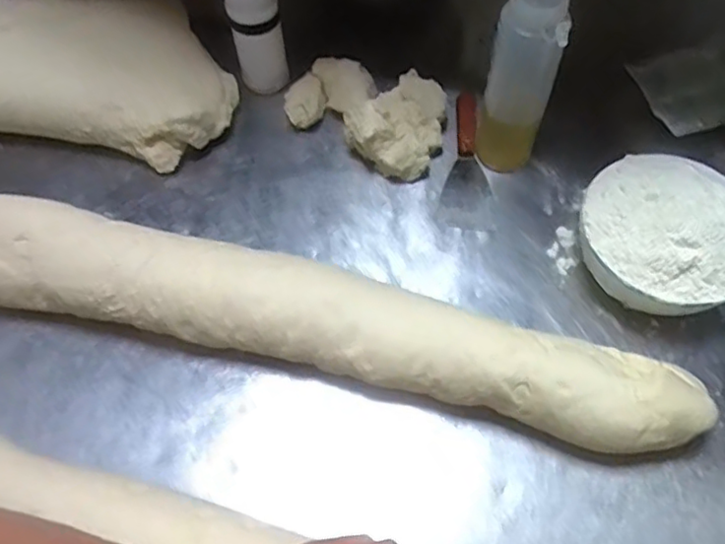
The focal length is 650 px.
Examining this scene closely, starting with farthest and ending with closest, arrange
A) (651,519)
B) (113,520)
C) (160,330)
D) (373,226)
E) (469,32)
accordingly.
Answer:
(469,32) → (373,226) → (160,330) → (651,519) → (113,520)

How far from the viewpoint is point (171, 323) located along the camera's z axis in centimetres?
68.6

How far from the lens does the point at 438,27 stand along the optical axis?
3.221 ft

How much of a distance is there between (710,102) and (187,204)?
2.288ft

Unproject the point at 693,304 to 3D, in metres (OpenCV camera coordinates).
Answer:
(0.343, 0.033, 0.660)

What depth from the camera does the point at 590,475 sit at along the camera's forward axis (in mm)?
646

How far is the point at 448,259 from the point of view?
30.29 inches

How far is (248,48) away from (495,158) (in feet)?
1.148

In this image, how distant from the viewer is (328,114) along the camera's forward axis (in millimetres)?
875

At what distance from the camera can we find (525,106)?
74.2 cm

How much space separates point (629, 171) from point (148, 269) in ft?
1.715

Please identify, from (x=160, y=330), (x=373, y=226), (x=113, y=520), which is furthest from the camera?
(x=373, y=226)

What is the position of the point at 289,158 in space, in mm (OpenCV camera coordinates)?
(-95, -149, 864)

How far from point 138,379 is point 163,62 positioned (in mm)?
450

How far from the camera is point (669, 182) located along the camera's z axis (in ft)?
2.235

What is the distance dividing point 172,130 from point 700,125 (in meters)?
0.668

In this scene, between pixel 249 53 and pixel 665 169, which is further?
pixel 249 53

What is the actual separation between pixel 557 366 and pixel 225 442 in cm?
34.3

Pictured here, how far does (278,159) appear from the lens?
0.862 meters

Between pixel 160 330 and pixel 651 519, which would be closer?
pixel 651 519

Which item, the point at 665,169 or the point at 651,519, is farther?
the point at 665,169

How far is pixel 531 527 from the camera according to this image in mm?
628

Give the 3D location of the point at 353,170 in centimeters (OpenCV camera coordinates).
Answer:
(-1.2, -13.1, 84.8)
